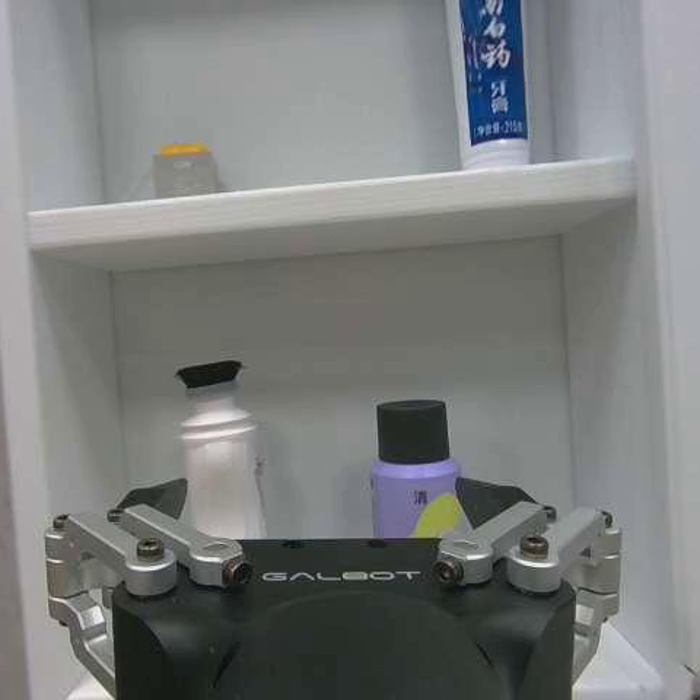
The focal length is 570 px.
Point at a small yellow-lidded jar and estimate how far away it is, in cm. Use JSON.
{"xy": [184, 171], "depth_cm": 30.9}
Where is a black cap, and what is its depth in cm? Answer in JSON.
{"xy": [413, 433], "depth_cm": 26.6}
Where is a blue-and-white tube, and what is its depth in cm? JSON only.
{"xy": [495, 80], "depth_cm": 27.4}
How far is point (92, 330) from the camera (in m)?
0.316
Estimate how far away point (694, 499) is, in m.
0.215
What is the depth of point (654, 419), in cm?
22.8
